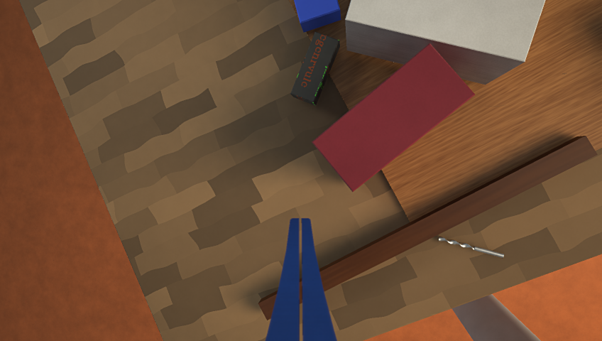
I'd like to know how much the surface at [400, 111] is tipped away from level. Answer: 0°
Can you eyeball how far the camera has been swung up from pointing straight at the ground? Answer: 9°
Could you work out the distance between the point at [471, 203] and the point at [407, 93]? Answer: 11 cm
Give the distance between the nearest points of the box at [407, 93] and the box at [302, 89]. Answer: 3 cm
